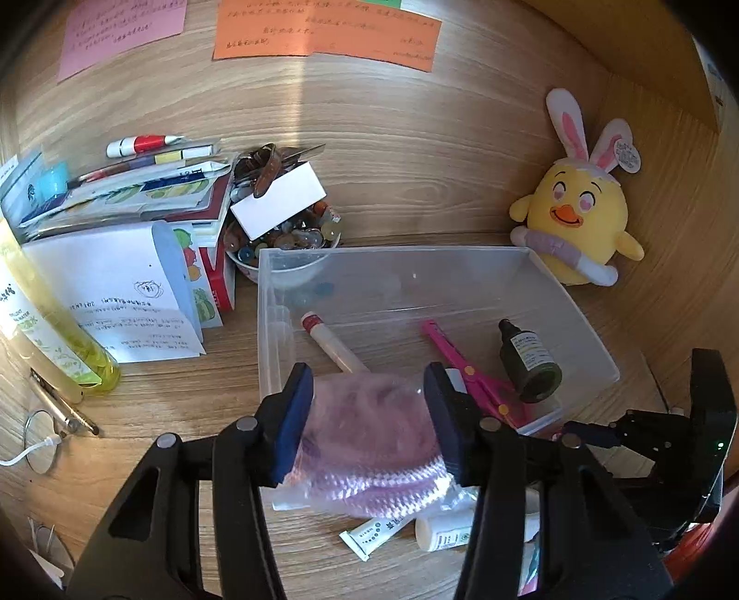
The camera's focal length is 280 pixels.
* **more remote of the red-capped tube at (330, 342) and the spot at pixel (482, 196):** spot at pixel (482, 196)
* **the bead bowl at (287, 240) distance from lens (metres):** 0.219
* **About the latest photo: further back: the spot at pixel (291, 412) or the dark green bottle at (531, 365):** dark green bottle at (531, 365)
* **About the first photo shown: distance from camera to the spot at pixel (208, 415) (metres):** 0.173
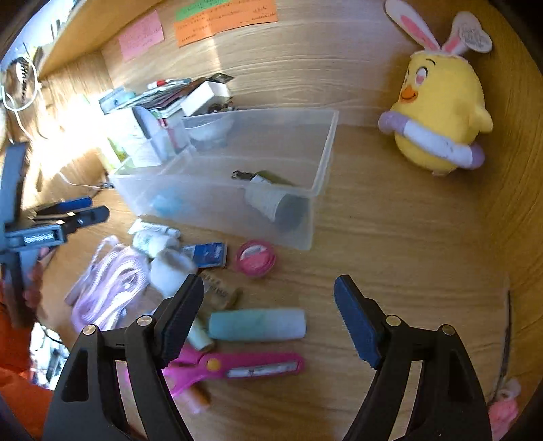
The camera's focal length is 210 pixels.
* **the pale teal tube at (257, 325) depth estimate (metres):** 0.134
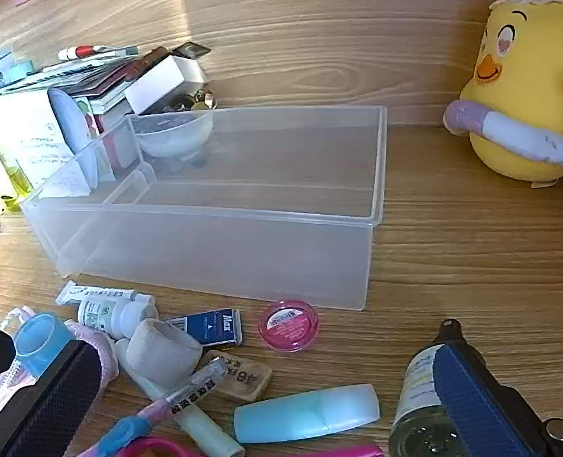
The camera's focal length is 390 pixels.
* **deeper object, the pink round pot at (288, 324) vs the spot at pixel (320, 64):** spot at pixel (320, 64)
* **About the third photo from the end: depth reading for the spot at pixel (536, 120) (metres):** 0.260
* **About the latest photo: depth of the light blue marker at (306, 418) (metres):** 0.169
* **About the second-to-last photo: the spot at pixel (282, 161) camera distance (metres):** 0.274
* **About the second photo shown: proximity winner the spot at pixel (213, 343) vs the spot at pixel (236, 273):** spot at pixel (213, 343)
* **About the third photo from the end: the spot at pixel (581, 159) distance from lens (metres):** 0.270
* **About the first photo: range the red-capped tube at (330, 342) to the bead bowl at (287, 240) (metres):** 0.088
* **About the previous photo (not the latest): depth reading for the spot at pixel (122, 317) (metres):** 0.151
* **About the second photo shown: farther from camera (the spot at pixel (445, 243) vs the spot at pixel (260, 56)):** spot at pixel (260, 56)
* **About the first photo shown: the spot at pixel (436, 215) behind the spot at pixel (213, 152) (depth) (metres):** 0.152
